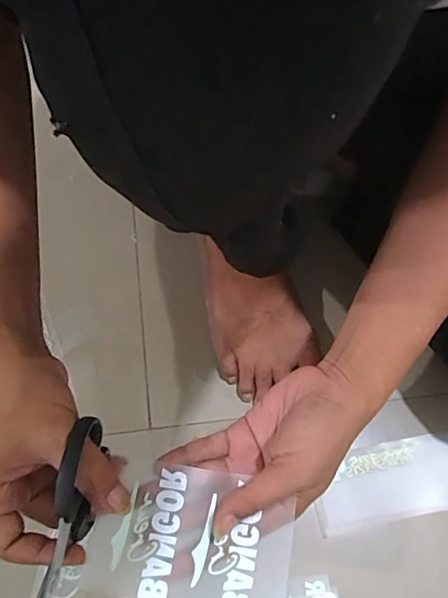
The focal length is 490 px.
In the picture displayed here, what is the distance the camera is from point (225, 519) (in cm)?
29.7

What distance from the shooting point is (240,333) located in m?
0.503

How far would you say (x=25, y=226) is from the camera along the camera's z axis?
15.15 inches

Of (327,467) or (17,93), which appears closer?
(327,467)

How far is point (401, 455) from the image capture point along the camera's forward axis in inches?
18.59

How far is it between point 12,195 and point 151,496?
23.9cm

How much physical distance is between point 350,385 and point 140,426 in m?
0.254

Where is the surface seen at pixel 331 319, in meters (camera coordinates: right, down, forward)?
(0.121, 0.026, 0.552)

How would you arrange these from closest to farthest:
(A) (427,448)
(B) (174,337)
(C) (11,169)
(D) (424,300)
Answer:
1. (D) (424,300)
2. (C) (11,169)
3. (A) (427,448)
4. (B) (174,337)

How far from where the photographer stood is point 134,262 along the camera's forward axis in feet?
1.923

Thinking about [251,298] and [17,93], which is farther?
[251,298]

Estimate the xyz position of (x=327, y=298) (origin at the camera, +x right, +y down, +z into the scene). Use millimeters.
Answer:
(119, 2, 560)

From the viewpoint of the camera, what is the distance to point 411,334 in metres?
0.329

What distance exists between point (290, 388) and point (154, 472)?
11.5 centimetres

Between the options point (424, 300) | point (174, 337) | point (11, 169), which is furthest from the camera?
point (174, 337)

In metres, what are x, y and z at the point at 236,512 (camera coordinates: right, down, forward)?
(0.008, 0.139, 0.299)

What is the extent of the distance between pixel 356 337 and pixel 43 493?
24.7cm

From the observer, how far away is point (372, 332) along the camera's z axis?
34.1 cm

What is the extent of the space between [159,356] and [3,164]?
0.238m

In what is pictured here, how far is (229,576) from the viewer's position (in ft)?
0.966

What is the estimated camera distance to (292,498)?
1.008 feet

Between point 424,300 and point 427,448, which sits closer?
point 424,300

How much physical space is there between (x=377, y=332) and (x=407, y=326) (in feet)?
0.065
